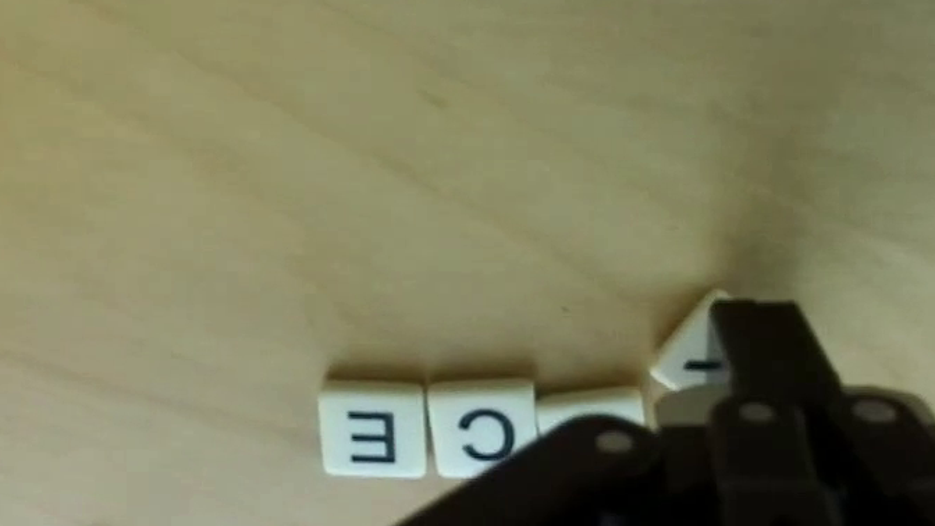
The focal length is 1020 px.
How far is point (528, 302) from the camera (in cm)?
17.3
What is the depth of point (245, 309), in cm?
17.3
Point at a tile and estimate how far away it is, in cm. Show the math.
Location: (370, 409)
Edges: (320, 429), (426, 429)
Apparent size = 426 - 320 = 106 px
Actual size ≈ 1.8 cm
Distance = focal length × actual size / apparent size = 1020 × 1.8 / 106 = 17.3 cm
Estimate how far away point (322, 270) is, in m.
0.170
